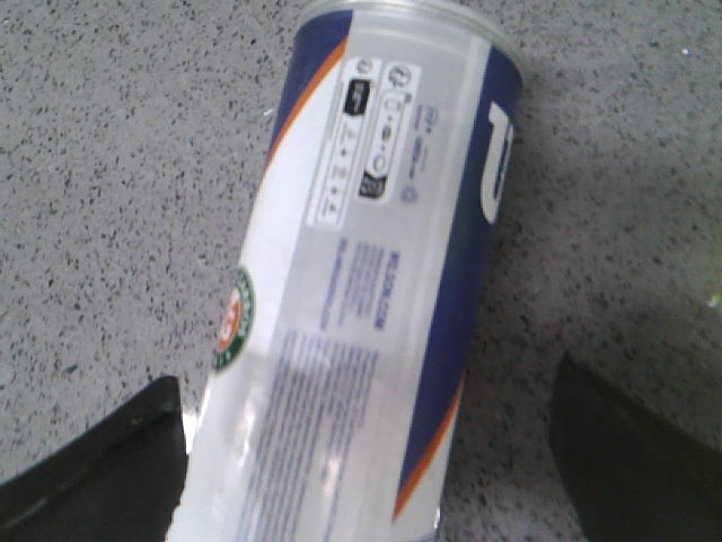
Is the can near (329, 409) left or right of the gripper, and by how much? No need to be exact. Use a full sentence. The left/right displacement of the can relative to the tool tip is 1 centimeter left.
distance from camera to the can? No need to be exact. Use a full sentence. From where the picture was taken, the can is about 14 centimeters away.
